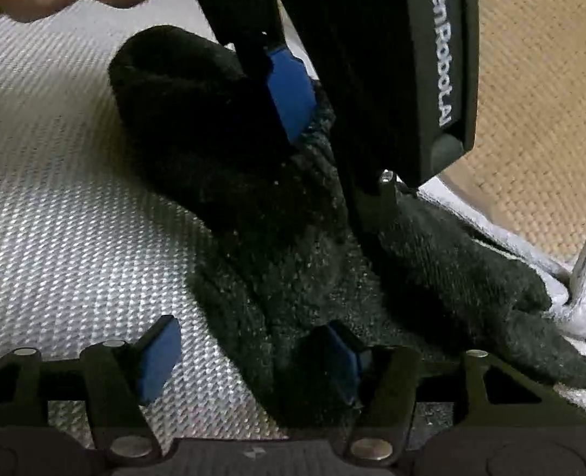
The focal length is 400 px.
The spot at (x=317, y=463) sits 2.3 inches from the camera.
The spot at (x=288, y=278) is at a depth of 6.4 inches.
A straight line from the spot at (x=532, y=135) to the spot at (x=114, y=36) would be 19.6 inches long.
